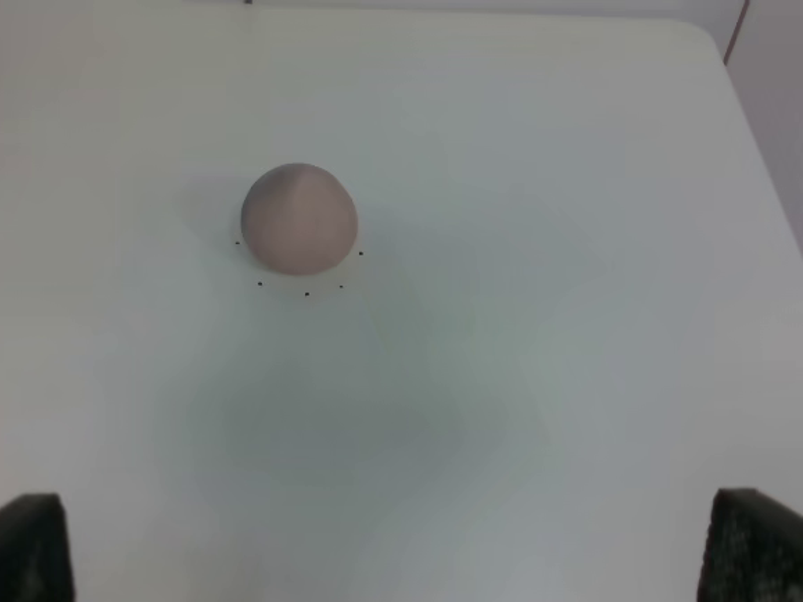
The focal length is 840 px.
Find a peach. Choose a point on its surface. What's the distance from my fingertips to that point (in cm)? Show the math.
Where the fingertips would meet: pixel (379, 544), depth ≈ 12.0 cm
Peach: pixel (298, 219), depth ≈ 46.9 cm
Ahead = object depth - fingertip depth = 46.9 - 12.0 = 34.9 cm
Right of the fingertips ≈ -3.8 cm
Down from the fingertips ≈ -9.3 cm
Straight-line distance = √(ahead² + right² + down²) = √(34.9² + (-3.8)² + (-9.3)²) = 36.3 cm
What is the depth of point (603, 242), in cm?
54.4
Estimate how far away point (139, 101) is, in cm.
60.3
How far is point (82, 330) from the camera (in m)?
0.471
